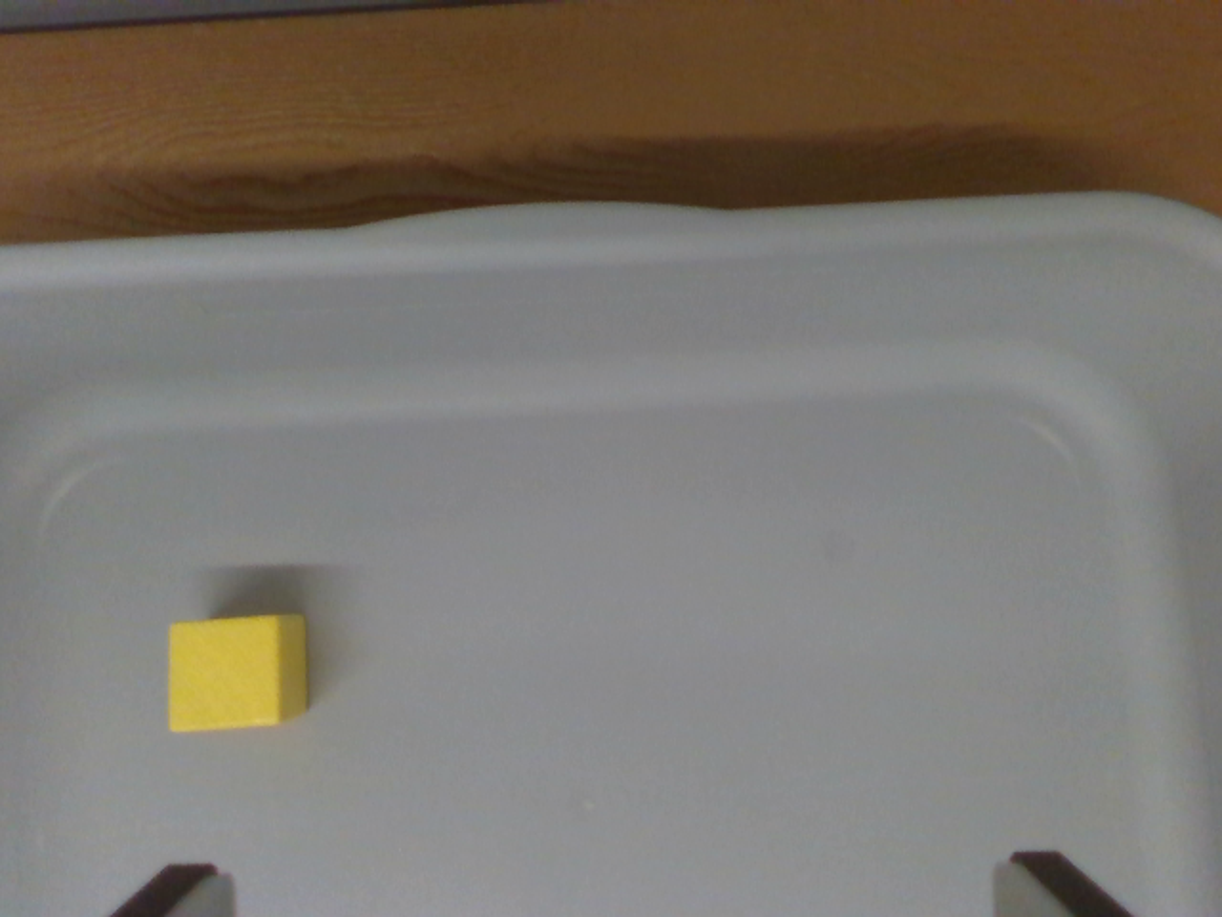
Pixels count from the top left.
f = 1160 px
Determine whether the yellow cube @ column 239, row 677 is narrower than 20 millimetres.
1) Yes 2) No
2) No

